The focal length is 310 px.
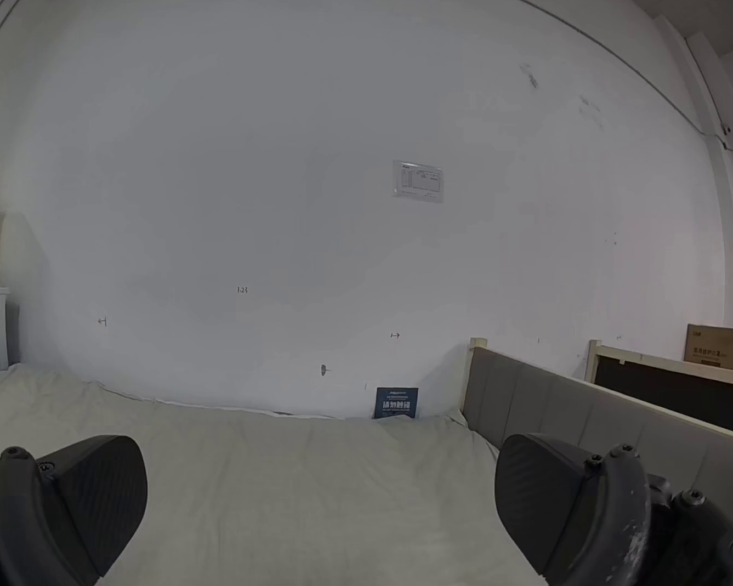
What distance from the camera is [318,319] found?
1.18 meters

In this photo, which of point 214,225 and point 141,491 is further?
point 214,225

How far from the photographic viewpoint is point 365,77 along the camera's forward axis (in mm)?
1199

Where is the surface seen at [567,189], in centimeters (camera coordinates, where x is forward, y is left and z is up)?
(139.9, -108.9, 53.3)

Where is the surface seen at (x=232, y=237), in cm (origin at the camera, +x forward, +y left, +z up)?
(111.0, 51.2, 21.7)

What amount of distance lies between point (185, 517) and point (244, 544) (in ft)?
0.45

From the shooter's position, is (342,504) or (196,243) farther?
(196,243)

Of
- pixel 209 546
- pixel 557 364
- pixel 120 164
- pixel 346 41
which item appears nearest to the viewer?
pixel 209 546

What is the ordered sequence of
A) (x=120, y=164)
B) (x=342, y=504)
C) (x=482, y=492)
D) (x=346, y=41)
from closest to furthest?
1. (x=342, y=504)
2. (x=482, y=492)
3. (x=120, y=164)
4. (x=346, y=41)

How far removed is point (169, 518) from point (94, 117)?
170.1cm

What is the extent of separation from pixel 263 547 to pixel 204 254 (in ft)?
3.34

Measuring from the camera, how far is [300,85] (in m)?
1.14

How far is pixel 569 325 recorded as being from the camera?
1.40 meters

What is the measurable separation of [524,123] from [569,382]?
1.32 meters

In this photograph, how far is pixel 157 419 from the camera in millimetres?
810

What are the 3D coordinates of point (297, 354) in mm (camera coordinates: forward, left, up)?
(1163, 262, -238)

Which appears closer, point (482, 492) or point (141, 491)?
point (141, 491)

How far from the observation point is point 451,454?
86.3 centimetres

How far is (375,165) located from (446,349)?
81.2 cm

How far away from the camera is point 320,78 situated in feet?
3.81

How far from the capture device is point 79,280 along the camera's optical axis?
0.97 metres

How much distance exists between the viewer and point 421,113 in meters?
1.25

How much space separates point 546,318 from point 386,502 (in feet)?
3.86
